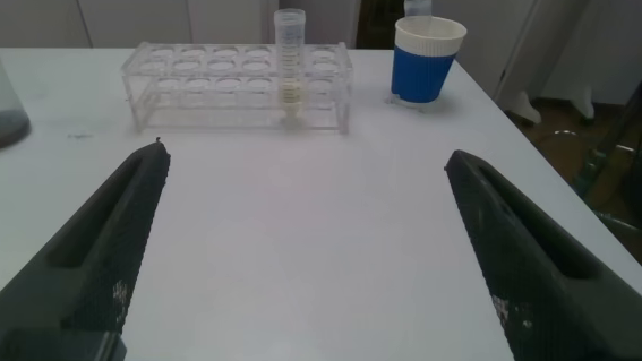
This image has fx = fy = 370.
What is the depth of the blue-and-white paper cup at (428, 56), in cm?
43.6
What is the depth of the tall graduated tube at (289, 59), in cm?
37.3
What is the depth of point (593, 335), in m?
0.064
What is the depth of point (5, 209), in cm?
32.3
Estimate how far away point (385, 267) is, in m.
0.276
